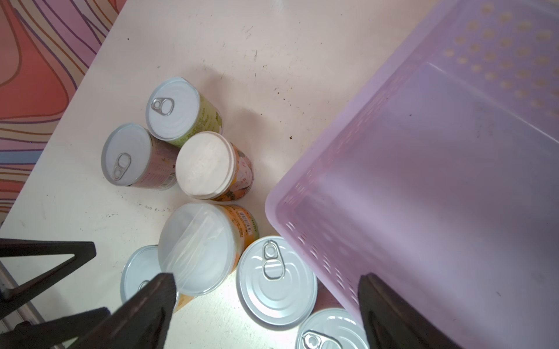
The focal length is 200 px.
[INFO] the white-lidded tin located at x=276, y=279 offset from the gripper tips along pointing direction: 6 cm.
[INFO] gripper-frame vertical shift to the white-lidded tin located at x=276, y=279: Down by 7 cm.
